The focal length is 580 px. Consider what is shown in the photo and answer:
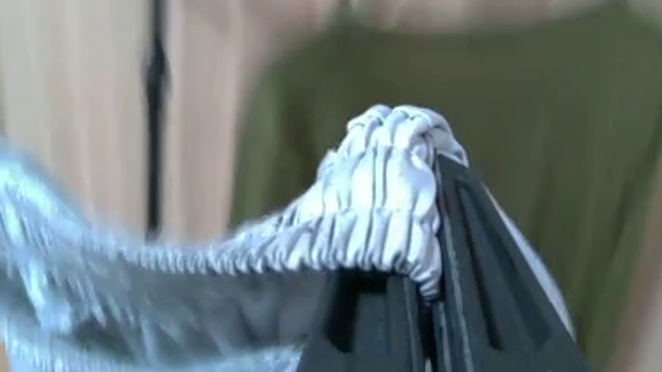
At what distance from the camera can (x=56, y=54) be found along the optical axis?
1100mm

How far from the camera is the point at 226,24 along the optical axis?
33.98 inches

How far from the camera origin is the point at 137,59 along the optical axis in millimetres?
982

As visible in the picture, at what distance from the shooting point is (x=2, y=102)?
1.261 m

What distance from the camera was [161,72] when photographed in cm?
96.1

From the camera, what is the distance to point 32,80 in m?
1.172

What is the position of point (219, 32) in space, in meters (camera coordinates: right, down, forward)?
(-0.160, -0.225, 0.876)

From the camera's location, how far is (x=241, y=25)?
0.851m

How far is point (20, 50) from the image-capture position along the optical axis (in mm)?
1161

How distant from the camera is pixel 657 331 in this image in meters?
0.682
